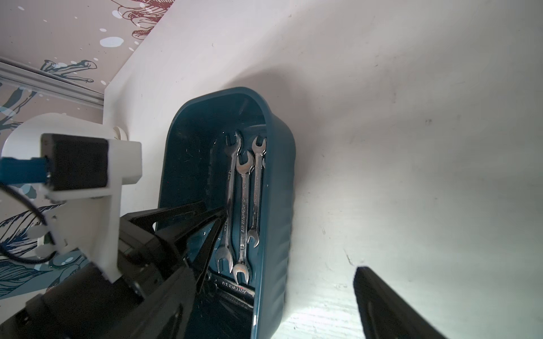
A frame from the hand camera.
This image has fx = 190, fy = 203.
For this frame, decide whether the end effector is aligned with the big wrench @ 259,150 to within 4 cm.
Answer: yes
How far forward, along the gripper's axis, is the big wrench @ 259,150 from the tips of the jaws?
Answer: 15.4 cm
